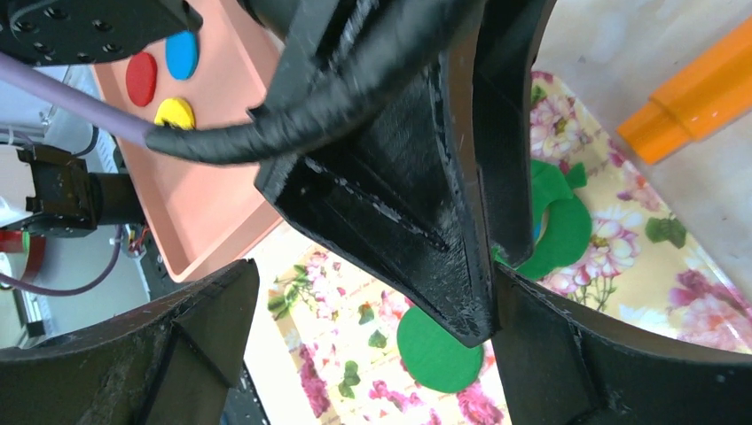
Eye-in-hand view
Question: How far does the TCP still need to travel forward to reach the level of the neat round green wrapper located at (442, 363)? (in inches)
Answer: 0.4 inches

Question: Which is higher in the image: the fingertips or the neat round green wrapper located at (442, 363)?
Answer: The fingertips

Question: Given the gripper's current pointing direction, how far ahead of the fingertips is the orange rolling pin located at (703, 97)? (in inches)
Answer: 2.6 inches

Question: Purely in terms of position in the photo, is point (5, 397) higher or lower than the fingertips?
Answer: Lower

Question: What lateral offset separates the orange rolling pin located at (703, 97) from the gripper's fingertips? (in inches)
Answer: Right: 5.9 inches

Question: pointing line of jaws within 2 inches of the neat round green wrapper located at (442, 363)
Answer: No

